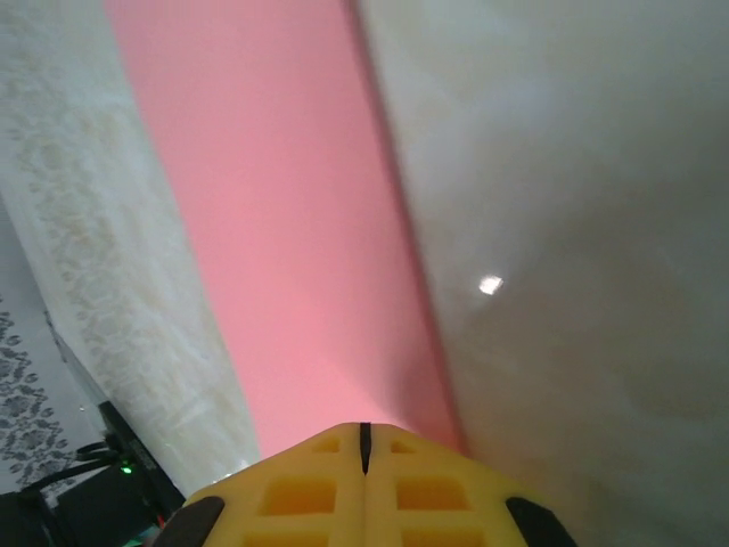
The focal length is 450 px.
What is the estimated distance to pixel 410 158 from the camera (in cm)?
7.4

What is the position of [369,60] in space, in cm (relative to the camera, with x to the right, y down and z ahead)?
(0.1, -3.5, 7.3)

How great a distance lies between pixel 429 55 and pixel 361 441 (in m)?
0.07

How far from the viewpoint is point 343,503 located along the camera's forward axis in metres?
0.06

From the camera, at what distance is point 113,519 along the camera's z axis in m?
0.34

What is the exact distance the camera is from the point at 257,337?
5.54 inches

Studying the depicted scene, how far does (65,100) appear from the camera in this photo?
0.20 metres

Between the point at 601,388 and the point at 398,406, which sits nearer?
the point at 601,388

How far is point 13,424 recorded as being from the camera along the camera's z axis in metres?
0.58

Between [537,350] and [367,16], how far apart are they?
0.193ft

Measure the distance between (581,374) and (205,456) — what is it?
8.93 inches

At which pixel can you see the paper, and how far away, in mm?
(285, 229), 108 mm

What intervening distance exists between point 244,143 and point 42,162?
236mm

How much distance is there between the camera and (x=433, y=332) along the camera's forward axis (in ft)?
0.28

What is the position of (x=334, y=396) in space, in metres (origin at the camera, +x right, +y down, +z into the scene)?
(-0.008, 0.031, 0.120)

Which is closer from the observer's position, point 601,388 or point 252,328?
point 601,388

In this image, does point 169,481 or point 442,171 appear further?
point 169,481

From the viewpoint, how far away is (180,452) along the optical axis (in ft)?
0.94
